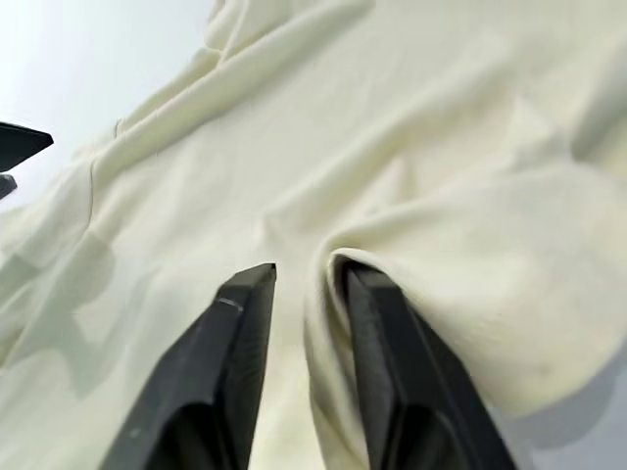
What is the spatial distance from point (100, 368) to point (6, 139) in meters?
0.152

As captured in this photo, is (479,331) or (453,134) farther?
(453,134)

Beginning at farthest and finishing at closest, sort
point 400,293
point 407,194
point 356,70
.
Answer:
point 356,70
point 407,194
point 400,293

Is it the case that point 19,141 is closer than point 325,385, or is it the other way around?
point 325,385

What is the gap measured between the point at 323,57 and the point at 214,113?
8.0 cm

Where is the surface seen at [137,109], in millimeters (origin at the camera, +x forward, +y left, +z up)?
(217, 128, 104)

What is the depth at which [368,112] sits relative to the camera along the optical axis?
0.162m

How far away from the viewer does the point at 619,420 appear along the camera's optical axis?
82 mm

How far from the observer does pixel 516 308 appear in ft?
0.249

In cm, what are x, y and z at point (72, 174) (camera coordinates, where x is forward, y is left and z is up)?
(20.7, 16.8, 5.4)

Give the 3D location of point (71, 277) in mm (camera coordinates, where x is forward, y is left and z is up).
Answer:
(184, 150, -16)

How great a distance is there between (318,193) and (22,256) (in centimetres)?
20.4

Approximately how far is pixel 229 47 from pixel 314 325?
0.208 metres

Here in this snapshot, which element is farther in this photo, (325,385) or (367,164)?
(367,164)

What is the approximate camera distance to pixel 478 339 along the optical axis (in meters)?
0.076

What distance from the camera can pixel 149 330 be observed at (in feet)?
0.518

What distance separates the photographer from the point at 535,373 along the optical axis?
7.6 centimetres

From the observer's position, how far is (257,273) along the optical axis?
0.083 metres

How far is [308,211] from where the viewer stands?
0.484ft

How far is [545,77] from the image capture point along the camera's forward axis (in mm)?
135

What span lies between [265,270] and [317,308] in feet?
0.065

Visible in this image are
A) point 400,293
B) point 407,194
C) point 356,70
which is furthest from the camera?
point 356,70

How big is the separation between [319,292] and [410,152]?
9.2 centimetres
